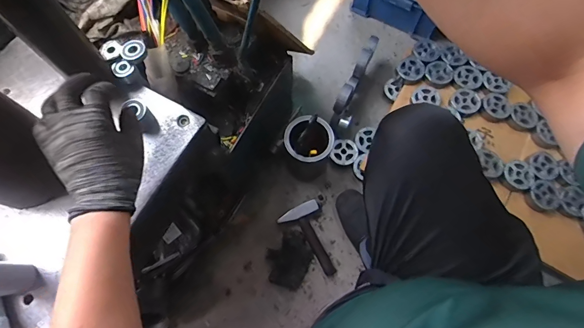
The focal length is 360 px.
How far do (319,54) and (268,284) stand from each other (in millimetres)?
721

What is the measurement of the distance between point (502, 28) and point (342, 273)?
0.749 metres

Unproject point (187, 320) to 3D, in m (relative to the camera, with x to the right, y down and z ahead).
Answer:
(-0.257, 0.385, 0.878)

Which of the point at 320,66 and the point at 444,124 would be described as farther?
the point at 320,66

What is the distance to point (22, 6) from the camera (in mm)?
400

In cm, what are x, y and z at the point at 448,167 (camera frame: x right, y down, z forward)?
(22.8, 0.5, 52.0)

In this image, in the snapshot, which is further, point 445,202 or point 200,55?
point 200,55

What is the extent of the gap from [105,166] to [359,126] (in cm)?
79.0

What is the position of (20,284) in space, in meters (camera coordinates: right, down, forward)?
(-0.364, 0.162, 0.477)

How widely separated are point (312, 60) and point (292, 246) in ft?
1.934

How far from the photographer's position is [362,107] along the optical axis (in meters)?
1.071

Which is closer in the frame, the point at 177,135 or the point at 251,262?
the point at 177,135

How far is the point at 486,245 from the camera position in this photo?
0.522m

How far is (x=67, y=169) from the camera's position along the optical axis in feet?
1.312

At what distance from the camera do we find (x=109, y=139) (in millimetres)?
386

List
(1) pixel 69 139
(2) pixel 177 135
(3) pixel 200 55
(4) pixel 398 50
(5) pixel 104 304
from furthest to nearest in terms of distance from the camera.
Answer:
(4) pixel 398 50, (3) pixel 200 55, (2) pixel 177 135, (1) pixel 69 139, (5) pixel 104 304

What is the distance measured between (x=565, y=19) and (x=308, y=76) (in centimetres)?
89.4

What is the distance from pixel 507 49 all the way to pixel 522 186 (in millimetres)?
753

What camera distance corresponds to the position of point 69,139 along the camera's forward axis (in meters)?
0.389

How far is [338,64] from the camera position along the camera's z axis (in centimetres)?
114.7

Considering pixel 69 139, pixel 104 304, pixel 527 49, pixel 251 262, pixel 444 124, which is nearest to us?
pixel 527 49

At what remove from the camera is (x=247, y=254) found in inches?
36.18

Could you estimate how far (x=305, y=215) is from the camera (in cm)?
94.3
